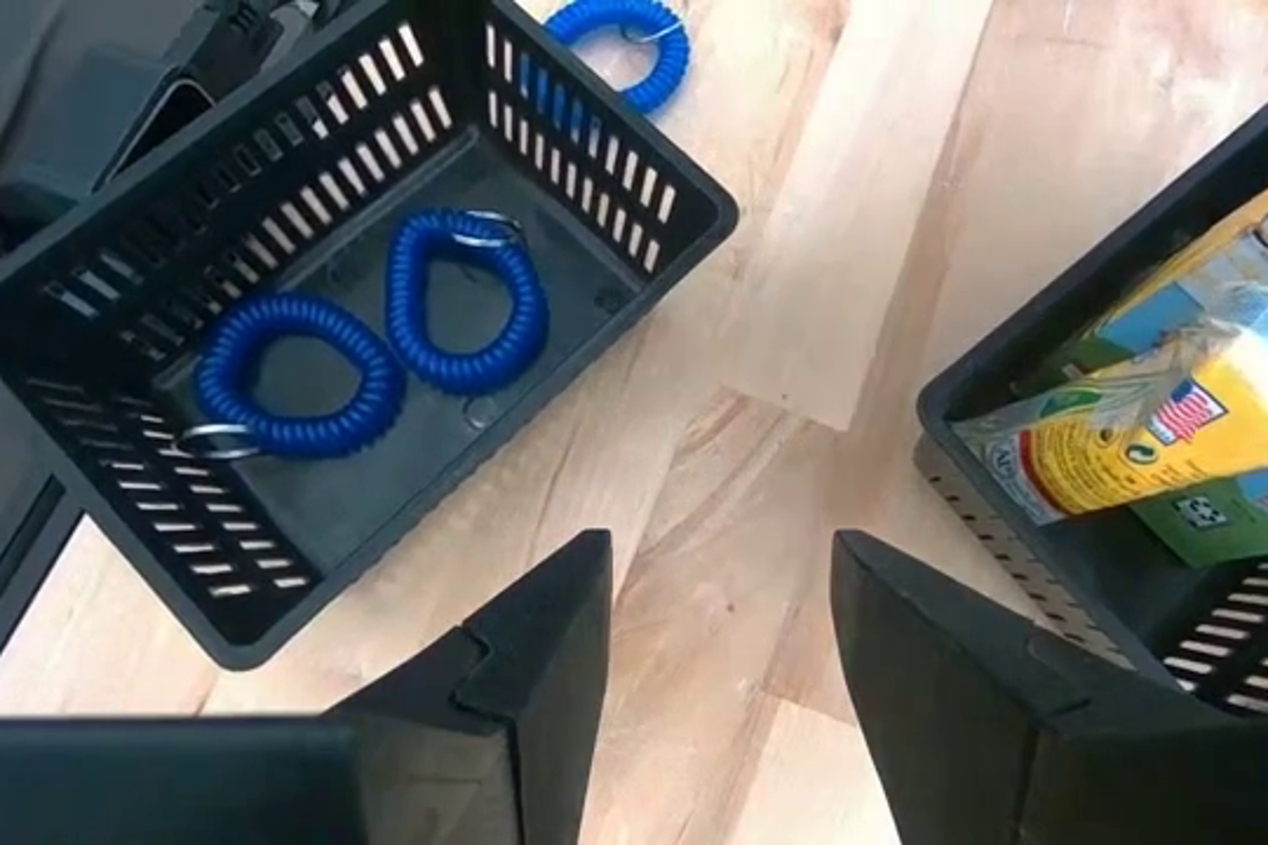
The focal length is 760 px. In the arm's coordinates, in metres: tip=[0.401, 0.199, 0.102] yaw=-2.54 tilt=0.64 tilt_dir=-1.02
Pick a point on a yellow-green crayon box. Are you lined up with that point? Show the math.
Yellow-green crayon box: at (1189, 423)
Spot straight below the gripper: (685, 599)
Offset right in the picture ≈ 0.091 m
Offset up in the picture ≈ 0.028 m
Picture right, in the arm's axes = (cos(yaw), sin(yaw)) = (cos(-2.54), sin(-2.54)) = (-0.824, -0.566)
Picture up, in the arm's axes = (-sin(yaw), cos(yaw)) = (0.566, -0.824)
Move = offset right × picture right + offset up × picture up = 0.091 × (-0.824, -0.566) + 0.028 × (0.566, -0.824) = (-0.059, -0.075) m
Goal = tip + move = (0.401, 0.199) + (-0.059, -0.075) = (0.342, 0.124) m
Length of the move = √((-0.059)² + (-0.075)²) = 0.095 m
Lined up (within 0.02 m)? 0.095 ≥ 0.02, so no
